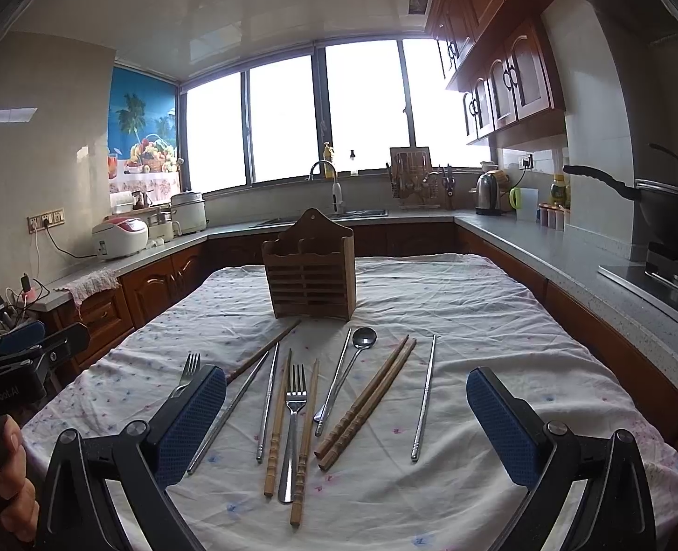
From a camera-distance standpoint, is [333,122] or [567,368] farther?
[333,122]

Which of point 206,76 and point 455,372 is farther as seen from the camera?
point 206,76

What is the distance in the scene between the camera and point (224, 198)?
221.1 centimetres

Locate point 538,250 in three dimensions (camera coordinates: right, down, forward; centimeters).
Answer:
(52.1, -7.0, 62.2)

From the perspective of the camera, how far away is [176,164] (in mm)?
2178

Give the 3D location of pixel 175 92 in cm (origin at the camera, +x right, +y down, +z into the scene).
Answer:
(-154.3, -172.7, 196.3)

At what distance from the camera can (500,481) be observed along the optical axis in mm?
155

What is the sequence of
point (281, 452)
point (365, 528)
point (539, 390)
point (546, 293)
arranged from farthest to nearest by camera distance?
point (546, 293) > point (539, 390) > point (281, 452) > point (365, 528)

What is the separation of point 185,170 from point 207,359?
2.483 meters

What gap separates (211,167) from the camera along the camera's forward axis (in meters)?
2.263

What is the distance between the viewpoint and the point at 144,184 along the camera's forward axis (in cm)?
179.4

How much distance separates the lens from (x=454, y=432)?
0.222 m

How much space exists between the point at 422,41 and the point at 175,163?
2.357 metres

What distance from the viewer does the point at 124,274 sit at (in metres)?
0.997

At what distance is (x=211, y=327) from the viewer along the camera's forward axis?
1.608 ft

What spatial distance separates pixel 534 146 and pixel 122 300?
226.2 centimetres

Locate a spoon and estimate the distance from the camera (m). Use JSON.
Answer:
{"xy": [349, 369], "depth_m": 0.346}

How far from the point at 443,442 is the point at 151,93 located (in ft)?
9.168
